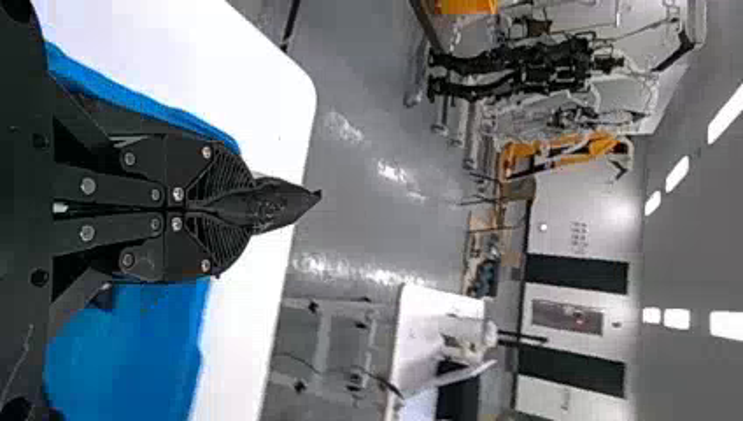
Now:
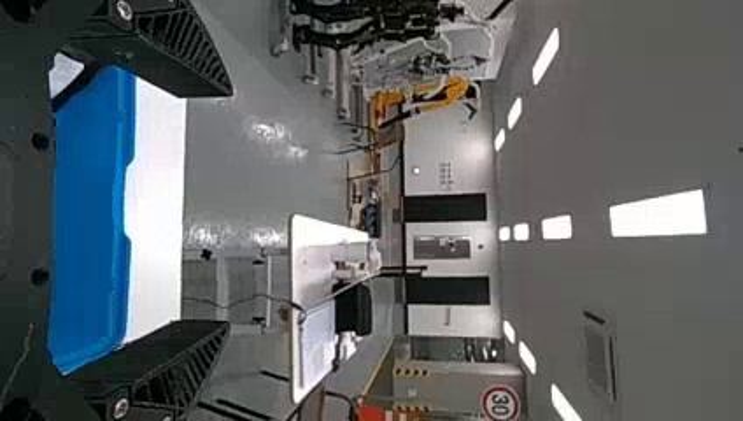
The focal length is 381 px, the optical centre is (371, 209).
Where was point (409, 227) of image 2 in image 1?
[529, 288]
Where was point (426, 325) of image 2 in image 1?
[539, 403]
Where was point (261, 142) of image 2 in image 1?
[385, 187]
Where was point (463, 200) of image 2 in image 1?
[598, 267]
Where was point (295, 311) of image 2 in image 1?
[392, 394]
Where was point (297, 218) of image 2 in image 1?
[408, 288]
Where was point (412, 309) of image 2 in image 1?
[523, 381]
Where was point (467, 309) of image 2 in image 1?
[592, 396]
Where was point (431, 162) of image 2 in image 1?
[563, 219]
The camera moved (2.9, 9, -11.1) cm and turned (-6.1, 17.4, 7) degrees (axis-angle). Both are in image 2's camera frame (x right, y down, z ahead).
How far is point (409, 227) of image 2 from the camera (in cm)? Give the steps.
In image 1: (529, 288)
Lens distortion: small
With the camera's turn undone = (529, 288) rotated by (6.1, -17.4, -7) degrees = (409, 231)
Parallax in y = 231 - 227 = 4 px, too small to triangulate
Depth by eye: about 884.4 cm
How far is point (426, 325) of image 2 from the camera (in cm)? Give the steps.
In image 1: (539, 403)
Lens distortion: small
With the camera's turn undone = (539, 403) rotated by (6.1, -17.4, -7) degrees = (427, 328)
Parallax in y = 328 - 325 = 3 px, too small to triangulate
Depth by eye: about 896.9 cm
